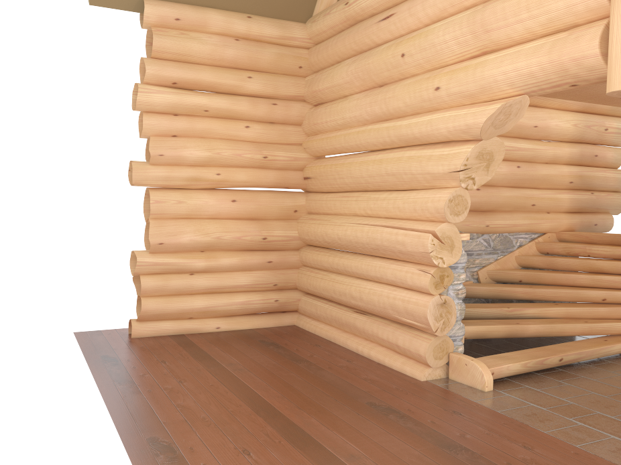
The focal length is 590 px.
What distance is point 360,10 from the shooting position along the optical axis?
7.29 m

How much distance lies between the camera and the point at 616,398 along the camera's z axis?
5.59 m

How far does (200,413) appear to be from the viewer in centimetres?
507

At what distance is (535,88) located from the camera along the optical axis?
489cm

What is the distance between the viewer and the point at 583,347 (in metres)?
6.78

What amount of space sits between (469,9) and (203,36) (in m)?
3.79

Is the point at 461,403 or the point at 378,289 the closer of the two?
the point at 461,403

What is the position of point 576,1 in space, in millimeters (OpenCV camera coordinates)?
(1993, -1731, 4424)

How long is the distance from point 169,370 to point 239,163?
3.13m

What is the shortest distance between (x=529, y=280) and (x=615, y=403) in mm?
2627

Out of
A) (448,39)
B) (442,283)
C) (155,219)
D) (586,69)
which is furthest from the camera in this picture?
(155,219)

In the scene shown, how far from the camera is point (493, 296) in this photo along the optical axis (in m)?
7.65

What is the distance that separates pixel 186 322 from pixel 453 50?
4886 mm

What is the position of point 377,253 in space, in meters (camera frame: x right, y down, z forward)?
(0.78, 0.25, 6.93)

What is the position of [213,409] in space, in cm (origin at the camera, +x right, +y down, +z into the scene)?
(-84, 153, 517)

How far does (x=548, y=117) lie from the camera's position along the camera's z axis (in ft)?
26.9

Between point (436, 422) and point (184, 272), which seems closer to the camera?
point (436, 422)

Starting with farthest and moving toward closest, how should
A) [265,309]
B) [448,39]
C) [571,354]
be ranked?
[265,309] > [571,354] > [448,39]

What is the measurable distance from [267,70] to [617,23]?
17.1 feet

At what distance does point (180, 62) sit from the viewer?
25.7ft

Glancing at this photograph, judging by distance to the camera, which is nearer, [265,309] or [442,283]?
[442,283]

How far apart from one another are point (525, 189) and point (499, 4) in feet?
12.1

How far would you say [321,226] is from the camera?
7.97m
